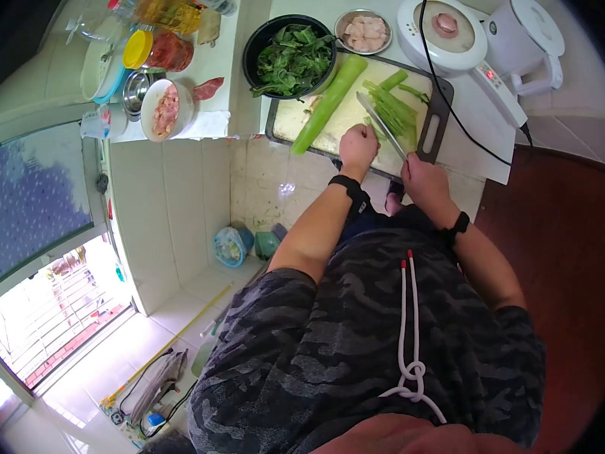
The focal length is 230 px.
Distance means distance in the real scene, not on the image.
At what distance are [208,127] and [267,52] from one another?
0.737ft

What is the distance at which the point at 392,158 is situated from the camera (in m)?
0.495

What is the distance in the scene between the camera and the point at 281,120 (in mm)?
547

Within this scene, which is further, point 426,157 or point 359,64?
point 426,157

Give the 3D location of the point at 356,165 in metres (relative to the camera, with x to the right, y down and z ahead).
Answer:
(0.105, -0.119, 0.432)

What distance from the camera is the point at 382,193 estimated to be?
3.947ft

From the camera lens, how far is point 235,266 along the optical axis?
150.4cm

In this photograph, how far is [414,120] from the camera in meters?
0.445

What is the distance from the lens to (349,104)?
0.490m

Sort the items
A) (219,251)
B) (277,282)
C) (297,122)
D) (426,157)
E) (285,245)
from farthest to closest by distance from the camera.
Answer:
(219,251) > (297,122) > (426,157) > (285,245) > (277,282)

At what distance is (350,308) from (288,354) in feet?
0.287

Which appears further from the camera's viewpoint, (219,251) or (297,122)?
(219,251)

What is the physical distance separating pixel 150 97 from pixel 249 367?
1.929ft

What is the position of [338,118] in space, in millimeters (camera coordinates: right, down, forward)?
(88, -259, 507)

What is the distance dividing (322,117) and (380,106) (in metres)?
0.135

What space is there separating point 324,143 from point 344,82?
0.161m

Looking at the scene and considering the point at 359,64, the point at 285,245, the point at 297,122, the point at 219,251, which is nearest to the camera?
the point at 285,245

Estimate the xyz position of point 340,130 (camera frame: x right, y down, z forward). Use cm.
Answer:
(9.2, -22.9, 51.6)

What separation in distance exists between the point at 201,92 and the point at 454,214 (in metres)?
0.578

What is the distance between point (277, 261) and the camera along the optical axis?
0.341 metres

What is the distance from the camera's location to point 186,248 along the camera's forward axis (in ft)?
3.956

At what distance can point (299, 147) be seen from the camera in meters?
0.525

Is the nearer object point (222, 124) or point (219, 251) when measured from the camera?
point (222, 124)
